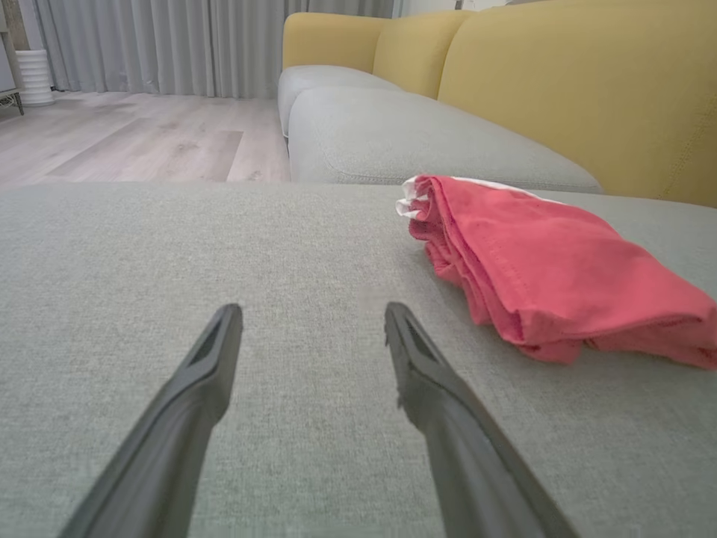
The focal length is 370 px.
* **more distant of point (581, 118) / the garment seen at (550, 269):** point (581, 118)
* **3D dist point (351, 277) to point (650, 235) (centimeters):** 31.8
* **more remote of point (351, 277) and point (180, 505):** point (351, 277)
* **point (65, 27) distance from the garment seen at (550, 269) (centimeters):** 407.7
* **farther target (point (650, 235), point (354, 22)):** point (354, 22)
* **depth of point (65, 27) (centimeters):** 271.7
